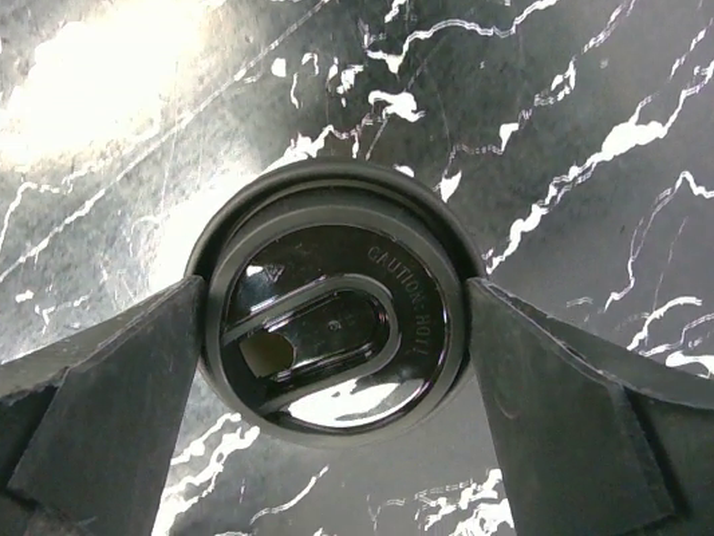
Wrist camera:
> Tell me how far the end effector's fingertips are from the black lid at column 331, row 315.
Close to 0.8 cm.
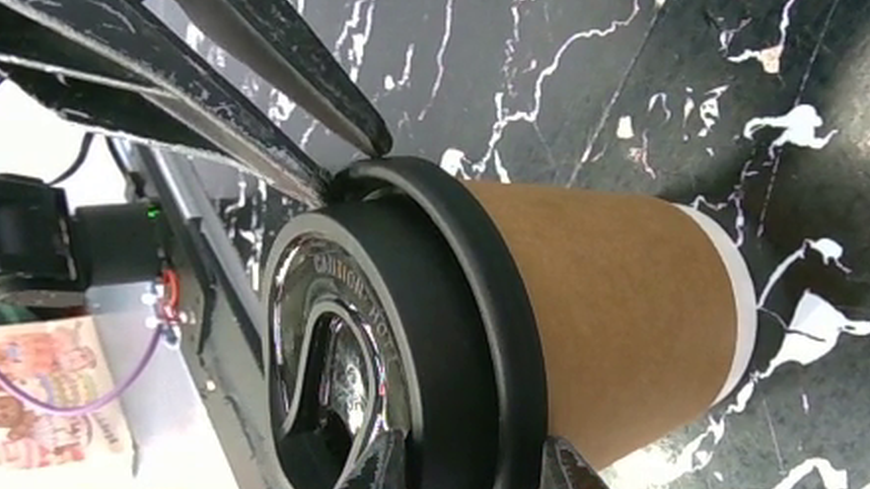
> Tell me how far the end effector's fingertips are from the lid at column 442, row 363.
Close to 2.2 cm.
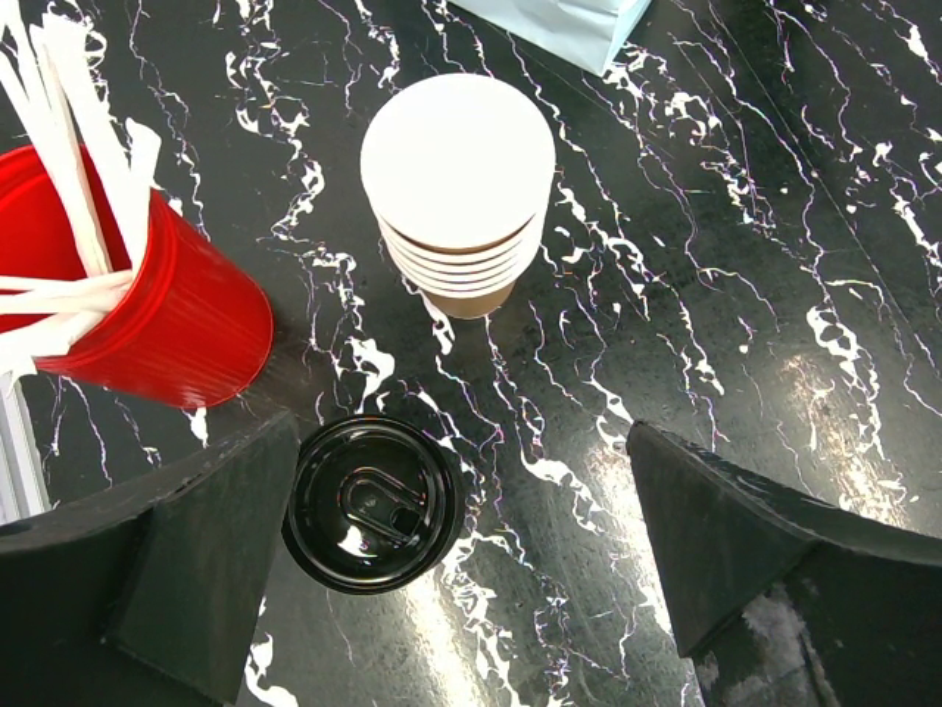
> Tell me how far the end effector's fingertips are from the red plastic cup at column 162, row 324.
Close to 20.1 cm.
